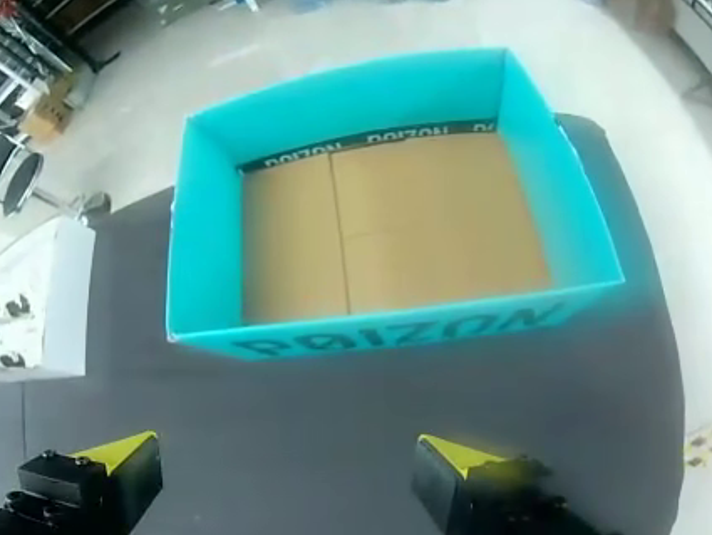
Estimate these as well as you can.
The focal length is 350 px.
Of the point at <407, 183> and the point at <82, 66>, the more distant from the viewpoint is the point at <82, 66>.
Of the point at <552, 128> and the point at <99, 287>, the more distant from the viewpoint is the point at <99, 287>.
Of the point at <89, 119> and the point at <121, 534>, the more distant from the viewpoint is the point at <89, 119>.
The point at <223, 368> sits 16.8 inches from the camera.
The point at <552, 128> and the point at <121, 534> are 16.4 inches apart.
